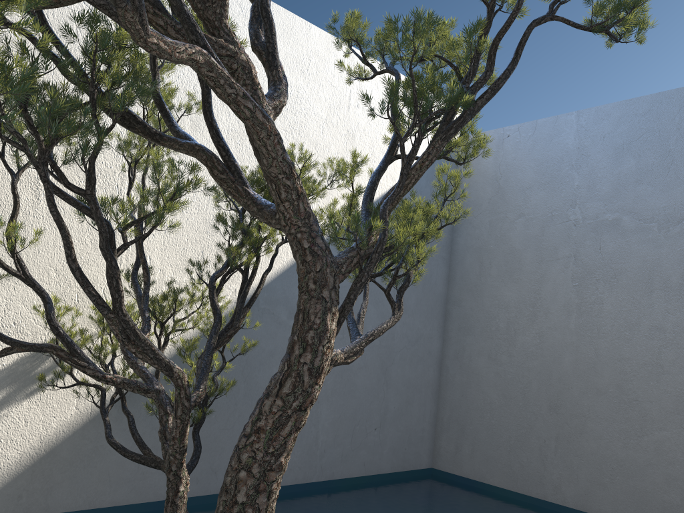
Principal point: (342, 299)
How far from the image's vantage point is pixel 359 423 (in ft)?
13.9

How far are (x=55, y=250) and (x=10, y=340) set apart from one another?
933mm

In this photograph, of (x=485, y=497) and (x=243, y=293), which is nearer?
(x=243, y=293)

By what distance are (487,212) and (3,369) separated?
11.5ft

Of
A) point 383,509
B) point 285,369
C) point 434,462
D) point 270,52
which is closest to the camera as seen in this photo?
point 285,369

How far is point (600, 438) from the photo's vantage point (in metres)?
3.84

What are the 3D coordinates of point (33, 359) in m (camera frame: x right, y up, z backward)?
(-1.45, -0.28, -2.77)

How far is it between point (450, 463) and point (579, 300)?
1624mm

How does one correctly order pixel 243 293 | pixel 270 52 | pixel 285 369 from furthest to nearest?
pixel 243 293
pixel 270 52
pixel 285 369

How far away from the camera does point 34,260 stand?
2769mm

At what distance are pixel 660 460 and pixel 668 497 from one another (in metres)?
0.22

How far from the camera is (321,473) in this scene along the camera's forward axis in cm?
400

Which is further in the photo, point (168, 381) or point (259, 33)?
point (168, 381)

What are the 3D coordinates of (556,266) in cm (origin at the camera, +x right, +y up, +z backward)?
(152, 23, -421)

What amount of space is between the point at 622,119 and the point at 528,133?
2.32 feet

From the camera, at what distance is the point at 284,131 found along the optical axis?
147 inches

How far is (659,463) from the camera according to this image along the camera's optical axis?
357 centimetres

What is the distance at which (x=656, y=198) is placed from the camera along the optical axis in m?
3.76

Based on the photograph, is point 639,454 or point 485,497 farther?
point 485,497

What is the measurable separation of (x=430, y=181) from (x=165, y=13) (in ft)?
11.1

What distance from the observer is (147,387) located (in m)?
2.05

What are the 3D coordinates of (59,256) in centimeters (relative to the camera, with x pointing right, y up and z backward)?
(-136, 21, -284)

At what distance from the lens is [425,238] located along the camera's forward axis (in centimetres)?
229
